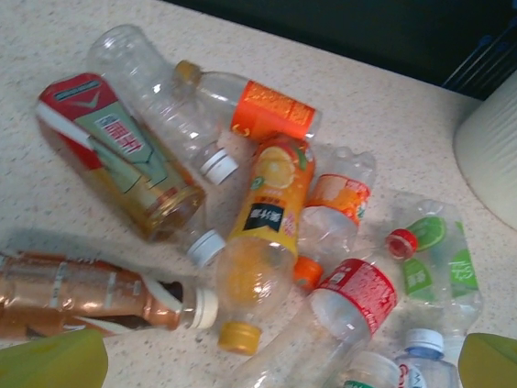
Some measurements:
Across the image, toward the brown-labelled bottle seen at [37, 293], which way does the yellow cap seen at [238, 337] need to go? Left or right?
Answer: left
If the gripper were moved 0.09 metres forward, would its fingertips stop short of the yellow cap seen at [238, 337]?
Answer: yes
